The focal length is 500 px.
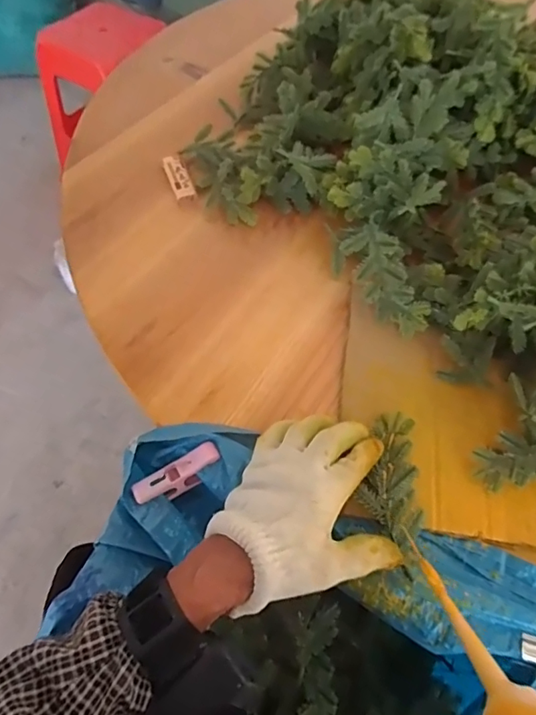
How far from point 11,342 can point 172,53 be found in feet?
3.210

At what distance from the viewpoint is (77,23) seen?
1.427m

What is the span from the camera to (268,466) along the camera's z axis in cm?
35.7

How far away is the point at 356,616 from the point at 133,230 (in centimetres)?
44.2

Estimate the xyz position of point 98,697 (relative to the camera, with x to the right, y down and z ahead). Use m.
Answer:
(-0.095, 0.191, 0.286)

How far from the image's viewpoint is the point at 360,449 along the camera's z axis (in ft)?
1.224

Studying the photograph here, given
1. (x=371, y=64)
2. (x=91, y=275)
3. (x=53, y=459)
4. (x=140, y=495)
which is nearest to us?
(x=140, y=495)

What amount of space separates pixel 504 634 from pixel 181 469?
0.252m

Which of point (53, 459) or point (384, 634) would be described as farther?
point (53, 459)

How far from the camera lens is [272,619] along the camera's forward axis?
427 millimetres

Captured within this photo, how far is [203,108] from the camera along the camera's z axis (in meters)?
0.664

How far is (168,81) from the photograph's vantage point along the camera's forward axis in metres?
0.729

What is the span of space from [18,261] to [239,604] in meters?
1.504

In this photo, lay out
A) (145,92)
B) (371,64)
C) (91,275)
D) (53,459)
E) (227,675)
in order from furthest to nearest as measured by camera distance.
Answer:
(53,459) > (145,92) > (371,64) > (91,275) > (227,675)

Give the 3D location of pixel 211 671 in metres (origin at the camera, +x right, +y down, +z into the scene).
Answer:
(-0.032, 0.177, 0.286)

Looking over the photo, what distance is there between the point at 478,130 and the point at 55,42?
1.370m

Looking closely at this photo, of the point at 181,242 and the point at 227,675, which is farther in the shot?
the point at 181,242

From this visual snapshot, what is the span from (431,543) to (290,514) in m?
0.117

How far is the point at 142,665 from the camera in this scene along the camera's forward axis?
11.67 inches

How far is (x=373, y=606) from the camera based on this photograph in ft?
1.137

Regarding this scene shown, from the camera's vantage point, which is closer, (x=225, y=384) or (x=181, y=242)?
(x=225, y=384)

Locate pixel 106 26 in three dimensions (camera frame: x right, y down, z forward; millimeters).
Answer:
(-453, -931, 1411)

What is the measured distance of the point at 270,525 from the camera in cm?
32.3
